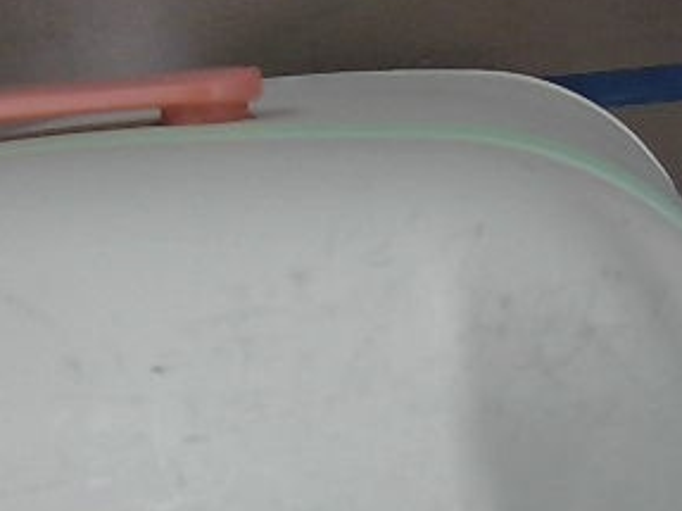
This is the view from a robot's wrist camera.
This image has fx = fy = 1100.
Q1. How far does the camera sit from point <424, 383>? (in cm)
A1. About 14.1 cm.

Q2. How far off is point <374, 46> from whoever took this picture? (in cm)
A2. About 31.3 cm.

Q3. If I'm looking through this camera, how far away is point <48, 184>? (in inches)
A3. About 6.2 in.

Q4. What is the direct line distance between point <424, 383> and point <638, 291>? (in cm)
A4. About 3.0 cm.

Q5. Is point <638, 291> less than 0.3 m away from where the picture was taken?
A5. Yes.

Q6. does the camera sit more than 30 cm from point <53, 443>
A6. No.

